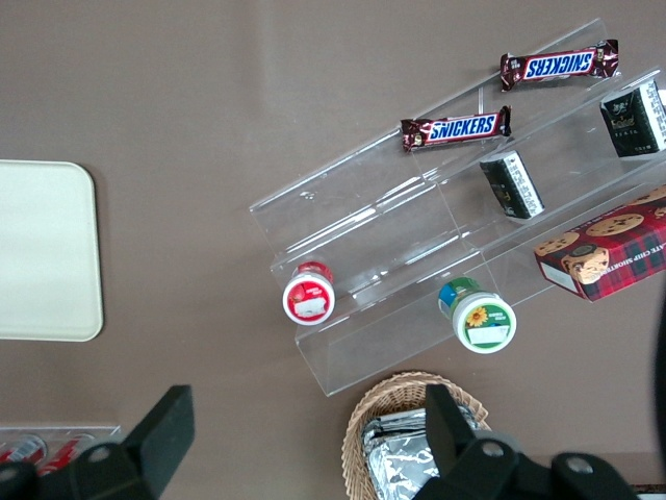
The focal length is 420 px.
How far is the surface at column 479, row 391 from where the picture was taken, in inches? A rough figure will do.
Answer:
25 inches
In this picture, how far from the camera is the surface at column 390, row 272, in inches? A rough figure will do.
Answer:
23 inches
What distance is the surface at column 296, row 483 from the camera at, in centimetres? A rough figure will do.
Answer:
65 centimetres
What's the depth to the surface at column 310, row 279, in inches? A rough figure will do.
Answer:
16 inches
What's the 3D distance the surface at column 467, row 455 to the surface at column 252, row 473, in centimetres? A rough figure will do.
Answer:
65 centimetres
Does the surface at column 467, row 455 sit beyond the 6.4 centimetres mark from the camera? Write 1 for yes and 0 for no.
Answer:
1
